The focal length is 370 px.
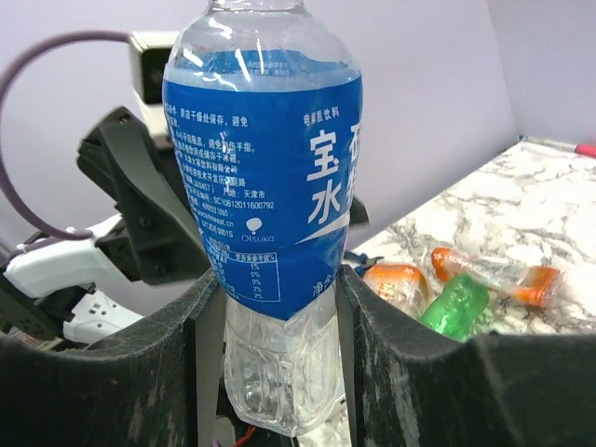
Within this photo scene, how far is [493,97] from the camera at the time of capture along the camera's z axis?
32.05 inches

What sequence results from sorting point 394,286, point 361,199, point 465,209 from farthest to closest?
point 361,199
point 465,209
point 394,286

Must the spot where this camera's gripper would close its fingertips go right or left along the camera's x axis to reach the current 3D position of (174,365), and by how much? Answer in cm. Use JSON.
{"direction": "left", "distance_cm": 2.2}

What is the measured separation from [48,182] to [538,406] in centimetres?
76.3

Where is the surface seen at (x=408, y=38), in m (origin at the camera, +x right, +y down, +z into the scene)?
(0.211, -0.368, 0.711)

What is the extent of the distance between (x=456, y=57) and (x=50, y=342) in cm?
87.7

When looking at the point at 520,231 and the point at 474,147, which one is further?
the point at 474,147

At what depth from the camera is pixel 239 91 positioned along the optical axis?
7.9 cm

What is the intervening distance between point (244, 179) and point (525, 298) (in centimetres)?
50.9

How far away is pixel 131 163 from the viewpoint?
0.210 m

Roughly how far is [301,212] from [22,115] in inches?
26.79

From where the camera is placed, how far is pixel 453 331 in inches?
19.67

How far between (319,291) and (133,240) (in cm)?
14.1

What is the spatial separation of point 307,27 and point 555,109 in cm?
84.6

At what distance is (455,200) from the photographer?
0.772 m

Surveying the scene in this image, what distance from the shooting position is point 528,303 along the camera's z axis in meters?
0.479

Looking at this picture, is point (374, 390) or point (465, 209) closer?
point (374, 390)

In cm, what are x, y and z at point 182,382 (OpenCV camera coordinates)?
(-2.7, 3.6, 8.3)

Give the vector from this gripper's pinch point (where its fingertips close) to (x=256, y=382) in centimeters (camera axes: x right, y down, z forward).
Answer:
(-1.3, 4.5, 0.1)

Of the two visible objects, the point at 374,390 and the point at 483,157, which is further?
the point at 483,157

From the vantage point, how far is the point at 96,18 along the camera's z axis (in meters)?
0.556

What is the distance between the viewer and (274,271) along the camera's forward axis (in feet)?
0.362

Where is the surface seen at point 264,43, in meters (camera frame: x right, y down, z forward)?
(-0.008, -0.042, 0.084)

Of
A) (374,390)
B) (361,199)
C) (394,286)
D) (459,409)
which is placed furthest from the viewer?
(361,199)

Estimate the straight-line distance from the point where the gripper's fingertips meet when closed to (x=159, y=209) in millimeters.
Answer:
94

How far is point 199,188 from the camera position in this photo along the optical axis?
0.098 metres

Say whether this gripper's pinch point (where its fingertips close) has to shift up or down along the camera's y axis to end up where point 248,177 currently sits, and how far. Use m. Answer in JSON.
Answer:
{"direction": "up", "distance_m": 0.031}
